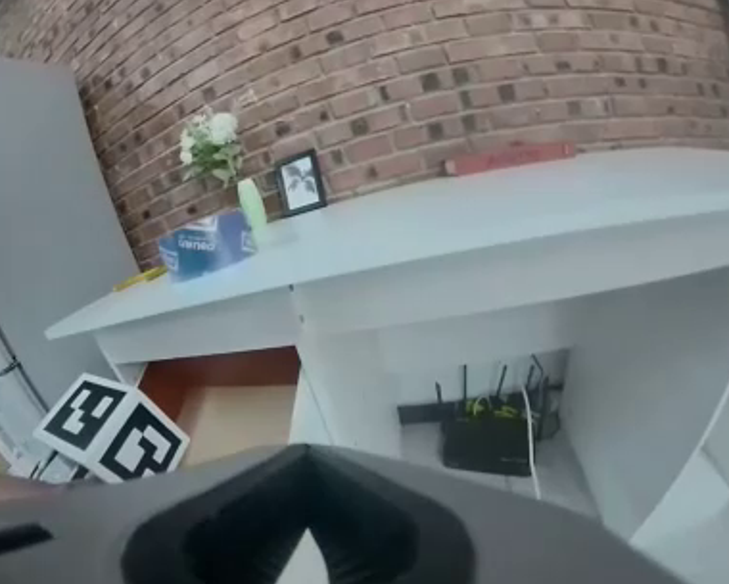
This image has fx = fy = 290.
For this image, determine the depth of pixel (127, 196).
Around 73.9 centimeters
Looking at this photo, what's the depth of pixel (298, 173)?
Around 68.4 centimeters
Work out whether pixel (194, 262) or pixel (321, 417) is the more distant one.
Pixel (321, 417)
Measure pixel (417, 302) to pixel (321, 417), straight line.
Around 16.8 centimeters
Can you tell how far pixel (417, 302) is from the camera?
Around 24.0 centimeters
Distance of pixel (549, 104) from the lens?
Around 60.5 centimeters
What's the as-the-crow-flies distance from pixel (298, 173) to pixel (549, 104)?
Around 65.0 centimeters
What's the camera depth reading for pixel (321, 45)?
Around 58.1 centimeters
